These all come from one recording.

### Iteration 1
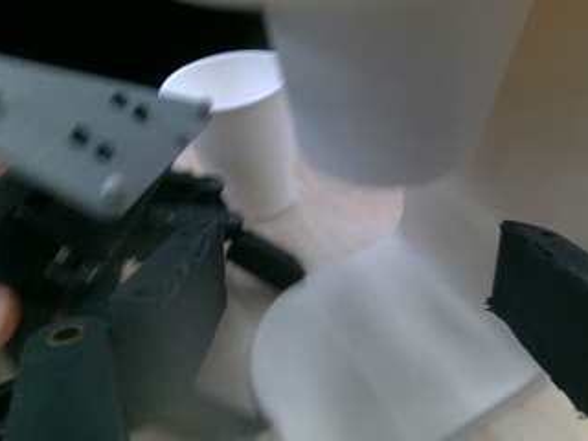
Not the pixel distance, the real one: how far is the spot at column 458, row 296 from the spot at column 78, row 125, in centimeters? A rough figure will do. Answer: 19 centimetres
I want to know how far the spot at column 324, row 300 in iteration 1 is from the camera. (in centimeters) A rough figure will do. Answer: 22 centimetres

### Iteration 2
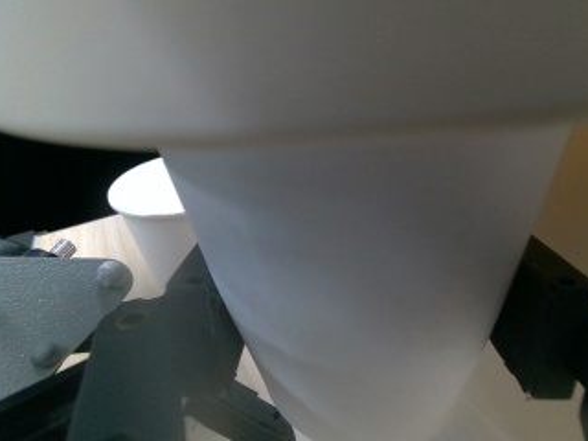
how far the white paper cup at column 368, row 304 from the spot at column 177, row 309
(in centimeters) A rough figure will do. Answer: 3 centimetres
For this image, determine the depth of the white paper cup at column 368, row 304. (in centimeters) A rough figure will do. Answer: 7 centimetres
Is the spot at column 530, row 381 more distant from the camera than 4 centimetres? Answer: Yes
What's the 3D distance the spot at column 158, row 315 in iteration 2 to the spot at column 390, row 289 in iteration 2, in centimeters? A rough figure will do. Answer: 4 centimetres
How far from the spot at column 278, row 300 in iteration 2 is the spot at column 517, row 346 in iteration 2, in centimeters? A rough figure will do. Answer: 5 centimetres
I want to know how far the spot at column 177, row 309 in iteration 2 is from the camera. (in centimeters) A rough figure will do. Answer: 7 centimetres
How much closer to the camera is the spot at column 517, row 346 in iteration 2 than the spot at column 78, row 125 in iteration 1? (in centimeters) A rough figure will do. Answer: 5 centimetres
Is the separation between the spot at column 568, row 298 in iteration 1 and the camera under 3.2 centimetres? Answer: No
